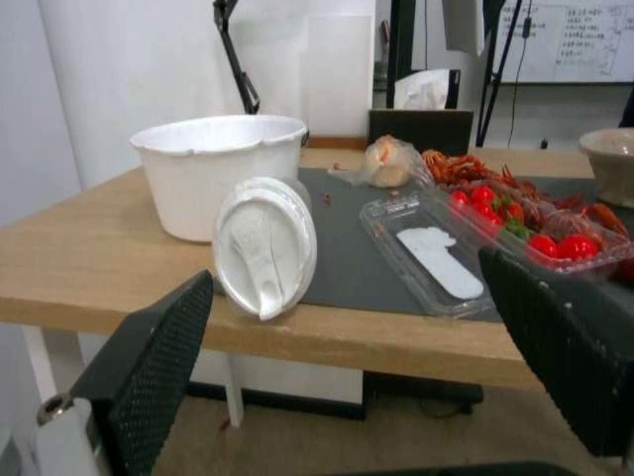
Which is at a greater distance from the camera, the lidded cup at x=265, y=246 or pixel x=448, y=433? -> pixel x=448, y=433
Answer this for the image: pixel x=576, y=339 closer to the camera than pixel x=621, y=271? Write 1 for yes and 0 for no. -> 1
distance from camera to pixel x=242, y=365 in m? Leave out the unit. -> 1.177
How far is it from pixel x=448, y=433 over to the lidded cup at x=265, y=246 in m? Leave out the unit. -> 1.106
Is pixel x=563, y=403 further back in the scene than pixel x=264, y=158? Write 1 for yes and 0 for no. -> 0
Please report the distance between the lens and pixel x=612, y=218. (in m) Leave out the unit. -> 0.339
